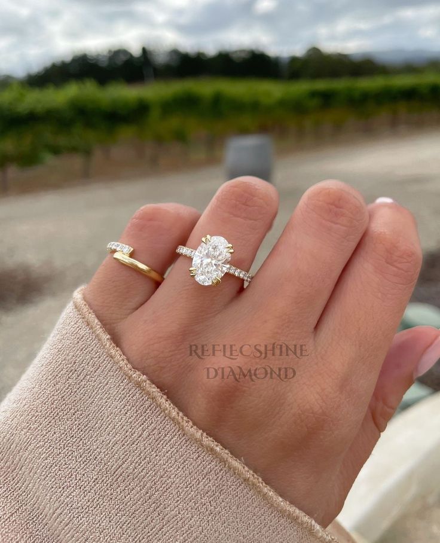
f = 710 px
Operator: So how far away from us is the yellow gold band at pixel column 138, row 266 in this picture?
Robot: Its depth is about 0.178 m.
